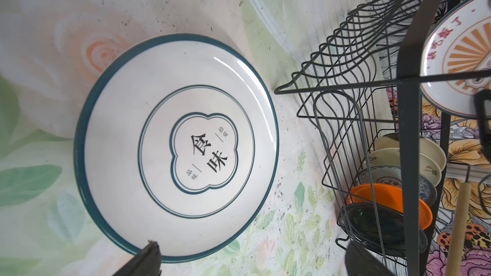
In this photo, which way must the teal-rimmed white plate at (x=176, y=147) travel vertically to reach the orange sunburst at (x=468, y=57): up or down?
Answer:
up
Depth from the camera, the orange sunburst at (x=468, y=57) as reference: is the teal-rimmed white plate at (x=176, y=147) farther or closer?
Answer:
closer
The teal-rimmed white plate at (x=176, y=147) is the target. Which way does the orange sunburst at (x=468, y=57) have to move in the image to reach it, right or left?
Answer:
left
